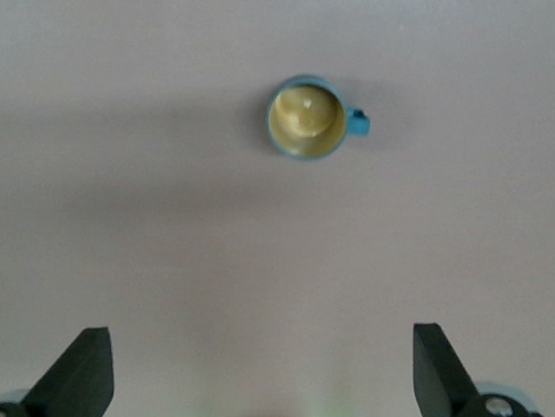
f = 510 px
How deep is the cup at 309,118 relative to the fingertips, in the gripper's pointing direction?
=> 443mm or so.
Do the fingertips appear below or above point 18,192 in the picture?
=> The fingertips appear below point 18,192 in the picture.
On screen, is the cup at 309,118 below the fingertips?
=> No.
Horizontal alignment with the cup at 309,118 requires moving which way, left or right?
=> The answer is right.
